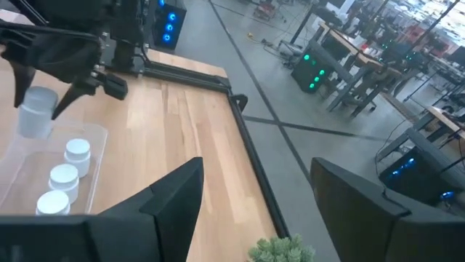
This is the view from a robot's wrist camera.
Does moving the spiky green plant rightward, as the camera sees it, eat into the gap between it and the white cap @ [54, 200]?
No
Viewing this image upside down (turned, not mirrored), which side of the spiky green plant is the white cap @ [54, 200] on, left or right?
Right
